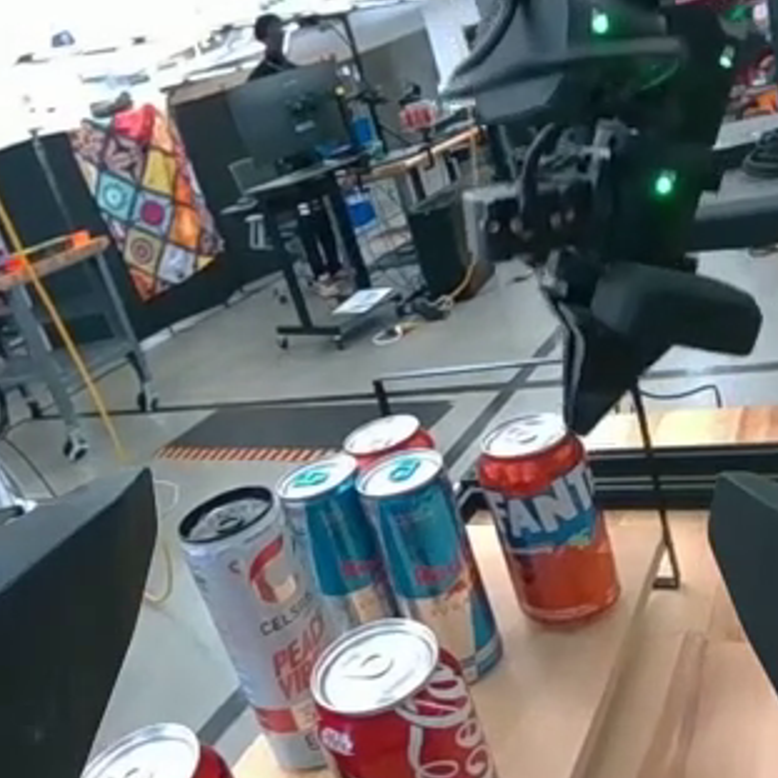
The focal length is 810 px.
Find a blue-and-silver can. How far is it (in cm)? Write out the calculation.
Location: (409, 496)
Endpoints: (393, 455), (468, 678)
Span in pixels = √((468 − 393)² + (678 − 455)²) = 235 px
Actual span ≈ 13.8 cm
Depth = focal length × actual span ÷ span in pixels = 810 × 13.8 ÷ 235 = 47.6 cm
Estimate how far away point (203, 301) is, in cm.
623.4
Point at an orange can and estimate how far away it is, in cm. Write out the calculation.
Location: (536, 479)
Endpoints: (519, 420), (576, 622)
Span in pixels = √((576 − 519)² + (622 − 420)²) = 210 px
Actual span ≈ 12.6 cm
Depth = focal length × actual span ÷ span in pixels = 810 × 12.6 ÷ 210 = 48.6 cm
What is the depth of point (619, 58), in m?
0.328
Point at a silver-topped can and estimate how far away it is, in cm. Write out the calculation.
Location: (246, 564)
Endpoints: (229, 648), (321, 608)
Span in pixels = √((321 − 229)² + (648 − 608)²) = 100 px
Actual span ≈ 5.3 cm
Depth = focal length × actual span ÷ span in pixels = 810 × 5.3 ÷ 100 = 42.9 cm
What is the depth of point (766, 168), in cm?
99.6
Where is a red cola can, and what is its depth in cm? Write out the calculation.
Location: (396, 719)
Endpoints: (324, 743), (471, 703)
Span in pixels = √((471 − 324)² + (743 − 703)²) = 152 px
Actual span ≈ 6.0 cm
Depth = focal length × actual span ÷ span in pixels = 810 × 6.0 ÷ 152 = 32.0 cm
